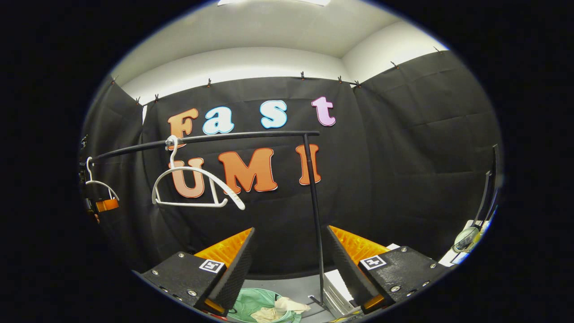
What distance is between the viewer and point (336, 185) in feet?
3.769

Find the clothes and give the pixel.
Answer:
[278, 309]

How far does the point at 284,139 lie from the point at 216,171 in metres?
0.572

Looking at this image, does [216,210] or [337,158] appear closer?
[216,210]

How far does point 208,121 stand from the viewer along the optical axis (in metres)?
0.963

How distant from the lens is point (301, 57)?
4.527 ft

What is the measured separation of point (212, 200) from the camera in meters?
0.943

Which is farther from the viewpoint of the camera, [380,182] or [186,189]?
[380,182]

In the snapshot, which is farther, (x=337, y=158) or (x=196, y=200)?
(x=337, y=158)

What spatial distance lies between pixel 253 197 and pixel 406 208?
129.6 cm

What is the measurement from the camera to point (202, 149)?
931 mm

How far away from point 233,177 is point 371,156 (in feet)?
4.110

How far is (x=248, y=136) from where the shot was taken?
0.423 m

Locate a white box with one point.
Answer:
(333, 287)

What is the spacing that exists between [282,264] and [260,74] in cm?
209.2

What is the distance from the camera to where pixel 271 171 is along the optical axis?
3.385ft

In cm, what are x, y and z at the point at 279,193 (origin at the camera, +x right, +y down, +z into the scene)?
(-6.5, 23.9, 103.9)

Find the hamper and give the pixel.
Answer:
[244,303]

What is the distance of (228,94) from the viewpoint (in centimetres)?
101.0

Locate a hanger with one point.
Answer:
(197, 183)

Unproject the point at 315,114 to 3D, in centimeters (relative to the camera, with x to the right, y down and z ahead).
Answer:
(24.2, -49.9, 114.2)

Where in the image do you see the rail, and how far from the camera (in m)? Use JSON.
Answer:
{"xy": [224, 137], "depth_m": 0.385}
